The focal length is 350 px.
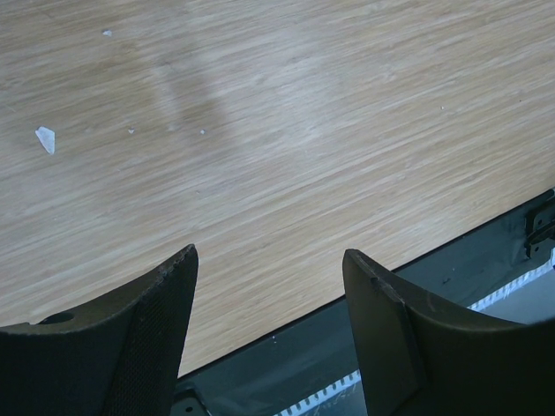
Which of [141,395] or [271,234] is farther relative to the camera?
[271,234]

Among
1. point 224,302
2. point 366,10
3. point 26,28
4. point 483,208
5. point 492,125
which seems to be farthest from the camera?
point 483,208

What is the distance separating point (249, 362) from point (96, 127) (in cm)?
24.3

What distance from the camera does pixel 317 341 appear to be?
1.147 ft

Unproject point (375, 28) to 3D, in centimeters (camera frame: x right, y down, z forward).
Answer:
(7.1, -13.1, 25.0)

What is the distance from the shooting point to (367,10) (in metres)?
0.243

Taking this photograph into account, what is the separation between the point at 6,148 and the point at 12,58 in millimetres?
50

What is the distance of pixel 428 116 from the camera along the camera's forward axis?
0.976 ft

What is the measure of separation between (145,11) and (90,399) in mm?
204

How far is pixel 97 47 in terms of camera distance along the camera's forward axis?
7.70 inches

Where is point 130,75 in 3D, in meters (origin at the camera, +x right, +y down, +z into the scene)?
(-0.088, -0.079, 0.207)

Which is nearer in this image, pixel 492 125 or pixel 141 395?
pixel 141 395

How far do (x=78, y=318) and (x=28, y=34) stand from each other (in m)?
0.183

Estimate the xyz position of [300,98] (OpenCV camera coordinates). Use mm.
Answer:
(17, -79, 250)

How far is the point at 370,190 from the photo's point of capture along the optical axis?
1.000 ft

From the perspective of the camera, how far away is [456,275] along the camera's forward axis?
392 mm

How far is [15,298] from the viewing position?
230mm

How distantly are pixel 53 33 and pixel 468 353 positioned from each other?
0.233 meters

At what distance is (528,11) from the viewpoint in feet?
0.963

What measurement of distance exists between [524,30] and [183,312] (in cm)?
36.2

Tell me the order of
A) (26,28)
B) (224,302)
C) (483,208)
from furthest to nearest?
(483,208) > (224,302) > (26,28)

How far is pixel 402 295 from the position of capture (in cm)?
9.0

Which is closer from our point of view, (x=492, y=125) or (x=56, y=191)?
(x=56, y=191)
